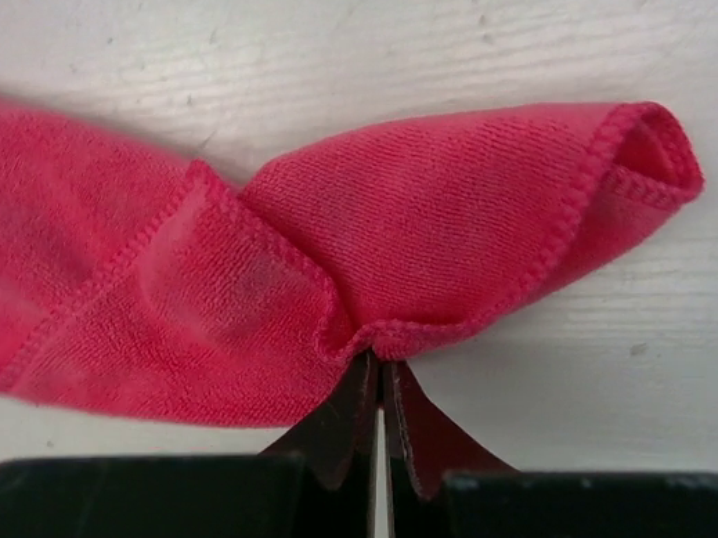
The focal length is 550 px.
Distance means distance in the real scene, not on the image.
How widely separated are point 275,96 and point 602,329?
11.6 centimetres

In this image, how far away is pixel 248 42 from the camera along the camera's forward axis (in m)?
0.161

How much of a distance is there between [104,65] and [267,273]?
0.090 metres

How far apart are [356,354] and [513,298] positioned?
4.4cm

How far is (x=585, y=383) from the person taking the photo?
0.514ft

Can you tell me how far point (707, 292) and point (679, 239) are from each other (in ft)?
0.055

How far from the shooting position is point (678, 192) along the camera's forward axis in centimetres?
12.7

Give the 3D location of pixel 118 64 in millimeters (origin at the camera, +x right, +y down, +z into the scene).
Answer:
(-74, -63, 173)

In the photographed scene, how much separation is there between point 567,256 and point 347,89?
3.02 inches

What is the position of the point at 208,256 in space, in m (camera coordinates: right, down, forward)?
(-0.039, -0.003, 0.145)

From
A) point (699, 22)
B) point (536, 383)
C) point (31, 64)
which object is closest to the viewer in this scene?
point (699, 22)

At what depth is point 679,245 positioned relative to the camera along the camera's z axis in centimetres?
14.3

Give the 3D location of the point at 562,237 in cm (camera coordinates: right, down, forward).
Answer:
(4.6, -0.7, 12.2)

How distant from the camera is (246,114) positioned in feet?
0.545

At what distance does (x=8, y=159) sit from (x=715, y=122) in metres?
0.198

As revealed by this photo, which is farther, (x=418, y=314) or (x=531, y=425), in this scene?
(x=531, y=425)

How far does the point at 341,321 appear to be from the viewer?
5.74 inches

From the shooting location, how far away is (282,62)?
0.525ft

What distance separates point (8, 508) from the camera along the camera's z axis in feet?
0.106

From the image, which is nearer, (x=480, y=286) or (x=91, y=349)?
(x=480, y=286)

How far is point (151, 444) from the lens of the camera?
0.202 meters

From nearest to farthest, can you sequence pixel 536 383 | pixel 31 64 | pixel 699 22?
pixel 699 22
pixel 536 383
pixel 31 64

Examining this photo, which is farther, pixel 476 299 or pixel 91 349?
pixel 91 349
